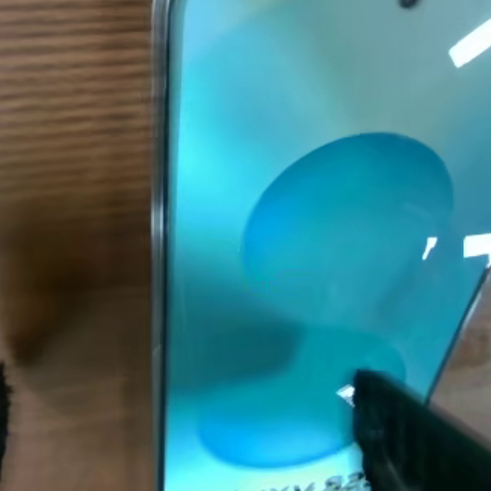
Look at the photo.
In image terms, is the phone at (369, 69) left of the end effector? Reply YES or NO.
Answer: NO.
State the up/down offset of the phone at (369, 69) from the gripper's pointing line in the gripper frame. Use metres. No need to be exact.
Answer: 0.06 up
